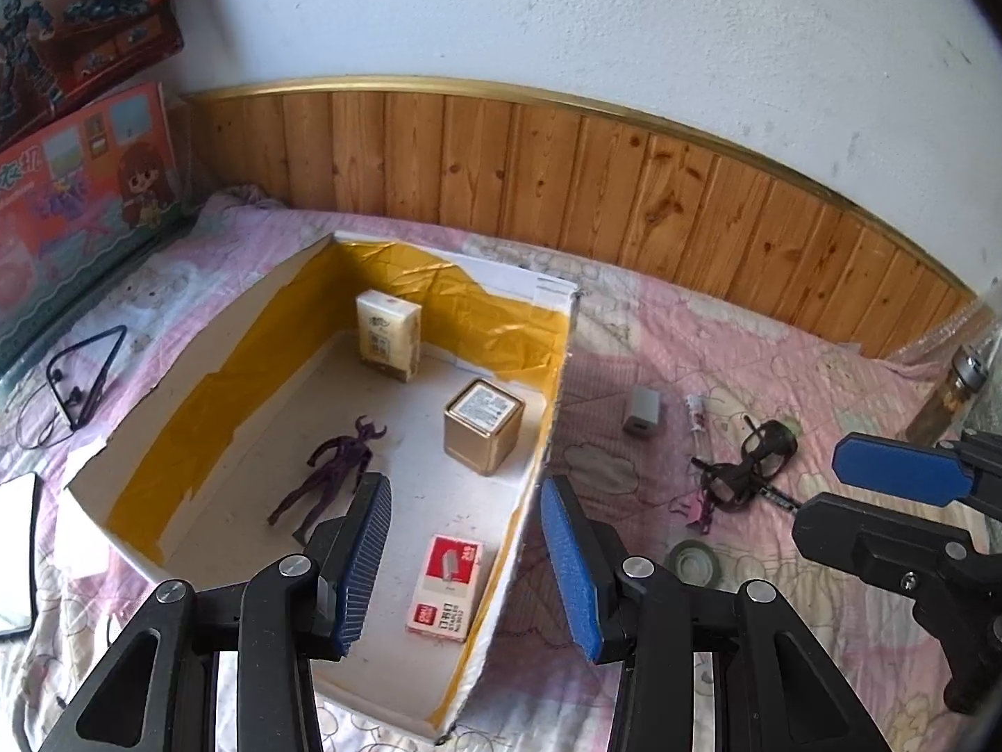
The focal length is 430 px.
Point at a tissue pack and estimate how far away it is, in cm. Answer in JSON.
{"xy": [390, 334], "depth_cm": 35.9}
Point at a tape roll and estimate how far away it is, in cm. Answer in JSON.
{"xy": [696, 564], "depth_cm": 27.3}
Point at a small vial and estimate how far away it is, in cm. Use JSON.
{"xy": [699, 421], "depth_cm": 37.2}
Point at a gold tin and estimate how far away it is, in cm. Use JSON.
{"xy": [482, 426], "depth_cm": 30.0}
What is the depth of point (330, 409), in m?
0.36
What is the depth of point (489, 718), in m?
0.20
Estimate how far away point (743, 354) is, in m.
0.47
